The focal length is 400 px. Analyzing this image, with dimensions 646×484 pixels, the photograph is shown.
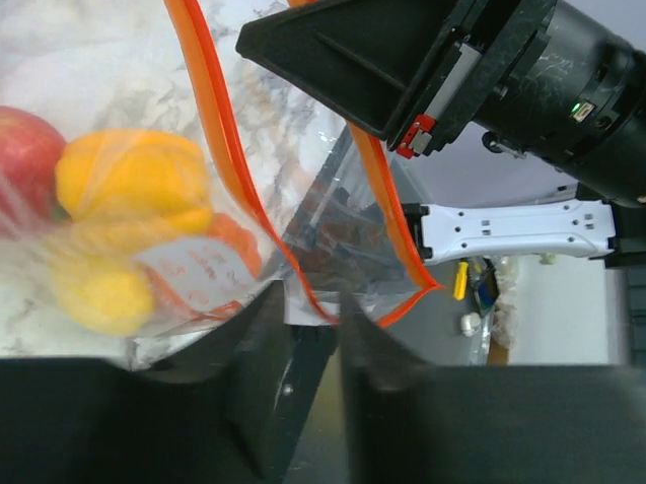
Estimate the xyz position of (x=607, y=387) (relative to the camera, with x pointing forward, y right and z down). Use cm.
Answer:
(3.1, 2.3, 1.2)

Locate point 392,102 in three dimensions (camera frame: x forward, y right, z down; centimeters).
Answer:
(16.7, 3.0, -5.9)

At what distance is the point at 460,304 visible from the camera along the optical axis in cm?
82.3

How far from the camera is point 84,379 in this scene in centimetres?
3.4

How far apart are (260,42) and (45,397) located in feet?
0.58

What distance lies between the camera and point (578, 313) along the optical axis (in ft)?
7.54

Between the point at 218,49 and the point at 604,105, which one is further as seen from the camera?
the point at 218,49

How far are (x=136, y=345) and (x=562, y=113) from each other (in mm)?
345

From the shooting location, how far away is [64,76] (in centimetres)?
32.8

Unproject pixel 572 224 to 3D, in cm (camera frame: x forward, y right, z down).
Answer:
(40.9, 26.0, -1.8)

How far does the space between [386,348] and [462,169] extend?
703mm

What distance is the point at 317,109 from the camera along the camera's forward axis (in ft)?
1.88

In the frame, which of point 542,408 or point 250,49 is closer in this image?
point 542,408

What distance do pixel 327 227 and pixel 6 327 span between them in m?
0.36

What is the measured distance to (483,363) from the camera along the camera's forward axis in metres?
0.86

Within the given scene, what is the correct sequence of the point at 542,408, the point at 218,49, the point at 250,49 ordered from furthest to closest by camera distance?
the point at 218,49 > the point at 250,49 > the point at 542,408

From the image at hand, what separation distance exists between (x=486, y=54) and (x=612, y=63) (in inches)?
2.13

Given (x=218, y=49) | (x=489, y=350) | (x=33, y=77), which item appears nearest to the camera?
(x=33, y=77)

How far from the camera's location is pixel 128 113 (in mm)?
364

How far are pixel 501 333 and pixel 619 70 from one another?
2.44m

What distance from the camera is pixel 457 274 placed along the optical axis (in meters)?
0.83

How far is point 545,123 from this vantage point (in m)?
0.16

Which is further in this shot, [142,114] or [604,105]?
[142,114]
